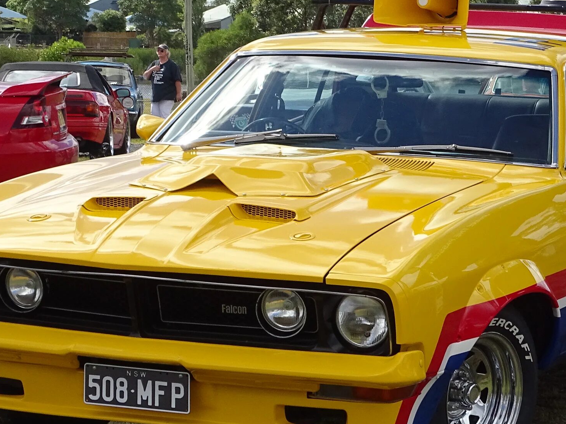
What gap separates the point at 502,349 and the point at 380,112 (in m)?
1.20

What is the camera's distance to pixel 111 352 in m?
4.44

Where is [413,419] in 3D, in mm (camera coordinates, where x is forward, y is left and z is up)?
(4352, -403, -642)

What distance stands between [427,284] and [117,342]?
3.27 ft

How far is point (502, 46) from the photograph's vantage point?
5.75m

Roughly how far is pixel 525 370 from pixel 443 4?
2.02 m

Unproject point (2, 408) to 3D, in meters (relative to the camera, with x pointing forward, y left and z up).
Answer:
(4.94, 0.96, -0.68)

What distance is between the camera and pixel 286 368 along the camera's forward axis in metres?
4.24

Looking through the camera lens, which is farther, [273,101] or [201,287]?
[273,101]

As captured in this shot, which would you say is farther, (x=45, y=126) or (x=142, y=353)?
(x=45, y=126)

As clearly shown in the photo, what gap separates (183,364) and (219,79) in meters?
2.08

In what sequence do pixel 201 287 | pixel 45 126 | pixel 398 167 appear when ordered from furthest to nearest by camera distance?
pixel 45 126
pixel 398 167
pixel 201 287

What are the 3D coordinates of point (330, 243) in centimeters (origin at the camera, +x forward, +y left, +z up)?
(434, -15, -10)

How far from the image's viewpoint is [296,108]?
18.7 ft

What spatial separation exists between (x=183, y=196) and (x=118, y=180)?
458 millimetres

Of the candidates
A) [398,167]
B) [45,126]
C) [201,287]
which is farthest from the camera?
[45,126]

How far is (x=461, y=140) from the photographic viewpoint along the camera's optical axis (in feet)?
17.6

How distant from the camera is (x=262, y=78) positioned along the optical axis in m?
5.97

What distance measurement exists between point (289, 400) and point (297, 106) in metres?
1.69

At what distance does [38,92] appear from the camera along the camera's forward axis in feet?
35.2

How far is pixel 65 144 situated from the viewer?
433 inches

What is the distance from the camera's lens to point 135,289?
4415 mm

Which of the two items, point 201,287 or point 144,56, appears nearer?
point 201,287
